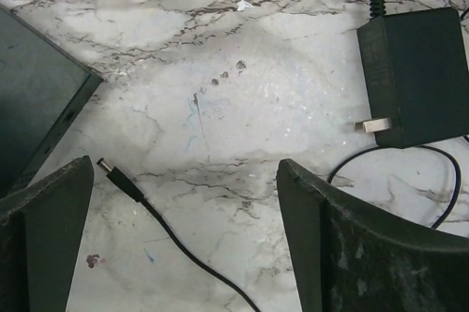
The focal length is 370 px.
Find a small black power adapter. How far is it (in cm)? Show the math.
Pixel: (416, 76)
Edge pixels: (398, 14), (420, 144)
Size in pixels = sqrt((420 - 398)^2 + (144 - 14)^2) = 132 px
Real size: about 7.0 cm
Depth = focal length * real size / size in pixels = 370 * 7.0 / 132 = 19.6 cm
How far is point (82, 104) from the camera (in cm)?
22.7
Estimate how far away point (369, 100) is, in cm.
22.6
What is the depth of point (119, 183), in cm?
22.7
